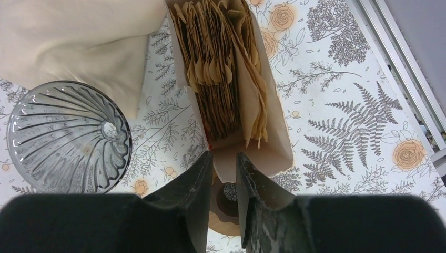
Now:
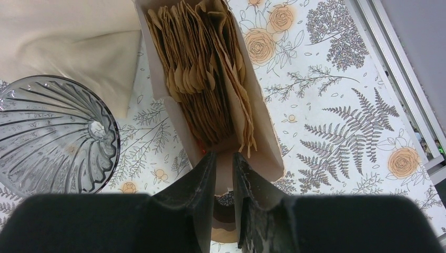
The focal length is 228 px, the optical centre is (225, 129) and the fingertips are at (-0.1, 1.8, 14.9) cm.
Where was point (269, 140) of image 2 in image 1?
[279, 133]
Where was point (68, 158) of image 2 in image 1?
[84, 158]
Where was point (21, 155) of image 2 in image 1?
[41, 156]
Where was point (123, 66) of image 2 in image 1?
[132, 69]
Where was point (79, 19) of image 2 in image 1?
[91, 27]
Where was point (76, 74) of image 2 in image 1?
[89, 79]
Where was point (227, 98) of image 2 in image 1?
[239, 93]
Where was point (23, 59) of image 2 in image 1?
[41, 67]
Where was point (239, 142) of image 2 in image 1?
[245, 138]
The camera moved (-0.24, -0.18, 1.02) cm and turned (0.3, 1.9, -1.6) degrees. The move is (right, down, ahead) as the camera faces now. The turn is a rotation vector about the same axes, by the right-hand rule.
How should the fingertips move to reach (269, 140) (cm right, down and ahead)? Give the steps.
Same point in image 1: (279, 133)
Lens distortion: small
Corrected for the turn = (279, 133) rotated by (-0.3, -1.9, 1.6) degrees = (271, 136)
Shift in y = 136 - 140 = -4 px, too small to triangulate
Estimated depth ≈ 15.4 cm
Right of the camera = (x - centre x) * depth / focal length = (269 - 225) * 15.4 / 228 = 3.0 cm
Down from the camera = (y - centre y) * depth / focal length = (140 - 129) * 15.4 / 228 = 0.7 cm
From the fingertips = (right, down, depth) - fingertips = (3.0, 0.7, 15.4) - (-0.1, 1.8, 14.9) = (3.1, -1.1, 0.5) cm
Between the fingers? maybe
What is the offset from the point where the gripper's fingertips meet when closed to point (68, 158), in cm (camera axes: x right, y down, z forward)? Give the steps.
Same point in image 1: (84, 158)
Lens distortion: small
Corrected for the turn = (84, 158) rotated by (-0.3, -1.9, 1.6) degrees = (72, 156)
Shift in x = 72 - 68 = 4 px, too small to triangulate
Estimated depth ≈ 26.3 cm
Right of the camera ≈ -18.3 cm
Down from the camera ≈ 3.5 cm
From the fingertips = (right, down, depth) - fingertips = (-18.3, 3.5, 26.3) - (-0.1, 1.8, 14.9) = (-18.2, 1.7, 11.4) cm
Between the fingers? no
